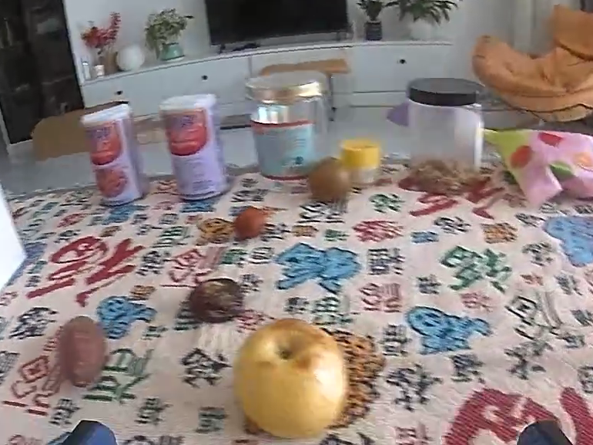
<question>If a depth cutoff kept only the closer of the yellow apple and the jar, would the yellow apple be cut out?</question>
<answer>no</answer>
<question>After a horizontal mirror of the image, is the yellow apple found to the left or right of the sweet potato?</question>
<answer>left</answer>
<question>Is a left pan the correct fix for the sweet potato being off-centre?</question>
<answer>yes</answer>
<question>Applying a synthetic depth-of-field filter focused right near the lens, which would lose more detail, the jar or the sweet potato?</question>
<answer>the jar</answer>
<question>Suppose the wrist-camera picture is spun 180 degrees. Of the jar or the yellow apple, which ends up closer to the image's top?</question>
<answer>the yellow apple</answer>
<question>With col = int(2 * x / width), which index would the patterned cloth near (460, 436) get, column 1 or column 0?</question>
<answer>column 1</answer>
